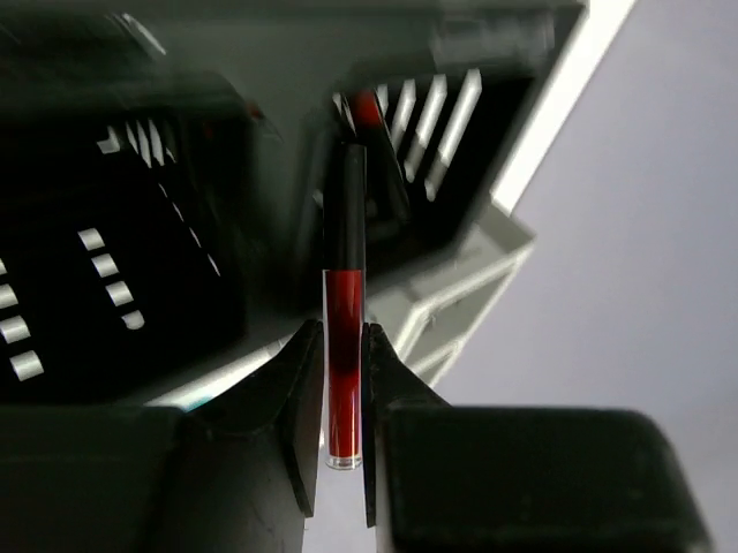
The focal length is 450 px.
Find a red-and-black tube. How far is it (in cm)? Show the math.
Pixel: (344, 262)
Opposite edges: (344, 146), (344, 469)
Apparent size = 469 − 146 = 323 px
True size ≈ 9.4 cm
Distance = focal length × true size ÷ apparent size = 450 × 9.4 ÷ 323 = 13.1 cm
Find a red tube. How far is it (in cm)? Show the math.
Pixel: (341, 304)
Opposite edges: (344, 270), (344, 469)
Apparent size = 469 − 270 = 199 px
True size ≈ 6.1 cm
Distance = focal length × true size ÷ apparent size = 450 × 6.1 ÷ 199 = 13.8 cm
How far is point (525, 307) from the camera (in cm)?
63.7
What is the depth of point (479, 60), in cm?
10.9
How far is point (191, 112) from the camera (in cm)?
7.4
